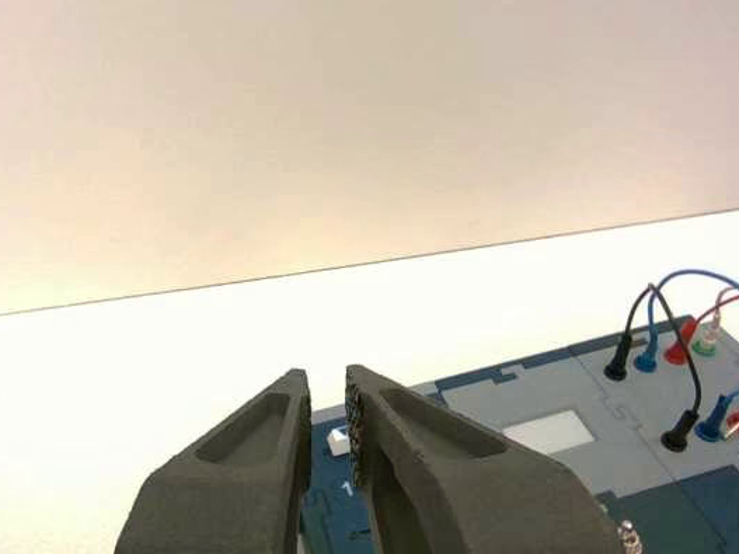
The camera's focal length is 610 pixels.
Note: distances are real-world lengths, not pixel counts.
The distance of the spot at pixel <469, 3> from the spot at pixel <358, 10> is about 0.086 m.
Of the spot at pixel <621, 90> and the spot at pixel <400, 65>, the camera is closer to the spot at pixel <400, 65>.
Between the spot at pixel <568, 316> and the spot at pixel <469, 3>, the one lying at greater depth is the spot at pixel <568, 316>.
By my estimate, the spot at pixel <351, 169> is 0.546 m from the camera.
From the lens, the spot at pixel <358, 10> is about 0.455 m away.
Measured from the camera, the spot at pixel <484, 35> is 0.497 m away.
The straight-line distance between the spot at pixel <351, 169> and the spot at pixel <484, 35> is 0.150 m.
